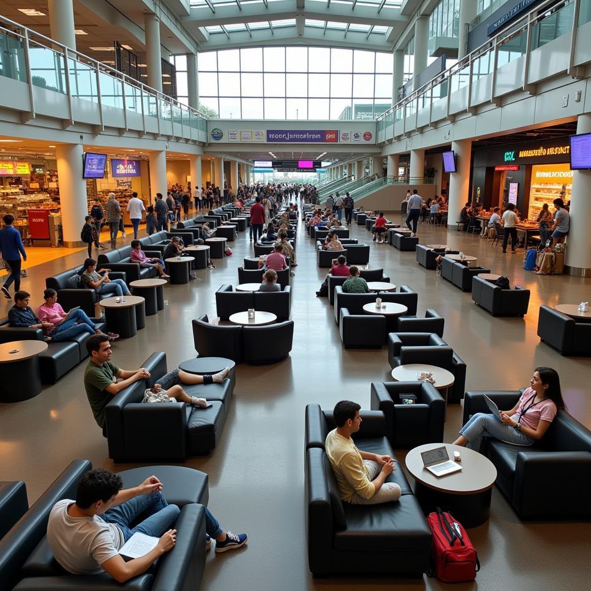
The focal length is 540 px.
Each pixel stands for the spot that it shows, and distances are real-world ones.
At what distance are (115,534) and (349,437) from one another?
1603 mm

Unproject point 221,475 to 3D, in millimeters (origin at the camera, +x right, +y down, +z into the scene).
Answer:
(-657, 1608, 4793)

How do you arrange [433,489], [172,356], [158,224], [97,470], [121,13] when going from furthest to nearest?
[121,13] > [158,224] > [172,356] > [433,489] > [97,470]

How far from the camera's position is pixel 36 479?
478 centimetres

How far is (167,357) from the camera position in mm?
7869

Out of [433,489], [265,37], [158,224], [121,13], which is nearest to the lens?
[433,489]

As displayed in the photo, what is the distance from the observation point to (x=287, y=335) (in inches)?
299

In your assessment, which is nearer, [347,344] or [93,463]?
[93,463]

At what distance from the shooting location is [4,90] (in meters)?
11.7

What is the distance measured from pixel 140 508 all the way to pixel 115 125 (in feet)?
56.3

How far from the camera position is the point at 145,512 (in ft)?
11.6

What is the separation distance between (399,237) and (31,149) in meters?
13.3

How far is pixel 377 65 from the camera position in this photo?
42.1 m

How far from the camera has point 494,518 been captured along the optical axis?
4166 mm

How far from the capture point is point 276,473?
4.82 metres

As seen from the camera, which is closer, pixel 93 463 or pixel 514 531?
pixel 514 531

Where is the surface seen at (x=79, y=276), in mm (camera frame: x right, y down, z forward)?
(-4107, -361, 10288)

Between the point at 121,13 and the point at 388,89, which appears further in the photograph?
the point at 388,89

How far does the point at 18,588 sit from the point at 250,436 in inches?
114

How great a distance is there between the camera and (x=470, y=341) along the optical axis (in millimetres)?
8485

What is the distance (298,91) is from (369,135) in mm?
10065

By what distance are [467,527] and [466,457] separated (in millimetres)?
517

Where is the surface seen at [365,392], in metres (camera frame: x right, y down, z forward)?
(0.86, 1.19, 6.53)
